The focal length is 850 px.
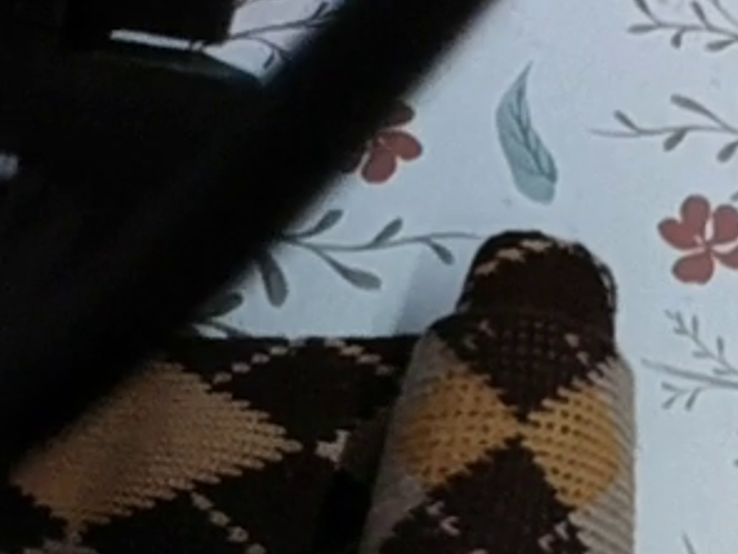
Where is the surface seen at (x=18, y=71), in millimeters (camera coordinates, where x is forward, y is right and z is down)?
(67, -30, -17)

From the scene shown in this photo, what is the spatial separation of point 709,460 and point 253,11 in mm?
125

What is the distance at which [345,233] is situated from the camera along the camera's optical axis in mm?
147

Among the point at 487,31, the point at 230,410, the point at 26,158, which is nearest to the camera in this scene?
the point at 26,158

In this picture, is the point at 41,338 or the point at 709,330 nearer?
the point at 41,338

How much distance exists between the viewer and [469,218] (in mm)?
147

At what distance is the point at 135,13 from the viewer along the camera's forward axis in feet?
0.266

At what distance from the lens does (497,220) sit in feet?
0.481

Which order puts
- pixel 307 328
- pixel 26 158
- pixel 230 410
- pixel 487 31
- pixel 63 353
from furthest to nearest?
pixel 487 31 → pixel 307 328 → pixel 230 410 → pixel 63 353 → pixel 26 158

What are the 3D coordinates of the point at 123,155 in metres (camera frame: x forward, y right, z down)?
(0.077, -0.023, -0.011)

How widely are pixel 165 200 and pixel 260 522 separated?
4.6cm

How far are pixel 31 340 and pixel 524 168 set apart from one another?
3.72 inches

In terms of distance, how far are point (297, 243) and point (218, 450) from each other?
44mm

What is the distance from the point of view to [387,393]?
0.120m

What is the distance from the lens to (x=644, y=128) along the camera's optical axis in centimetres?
15.5

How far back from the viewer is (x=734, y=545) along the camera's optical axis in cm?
11.8

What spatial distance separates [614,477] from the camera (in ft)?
0.304

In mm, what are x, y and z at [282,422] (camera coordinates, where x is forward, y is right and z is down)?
(117, -12, 20)

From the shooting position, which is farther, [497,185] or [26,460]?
[497,185]

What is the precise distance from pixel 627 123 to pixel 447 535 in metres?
0.099

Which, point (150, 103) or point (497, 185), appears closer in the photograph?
point (150, 103)

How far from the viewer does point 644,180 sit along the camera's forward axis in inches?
5.90
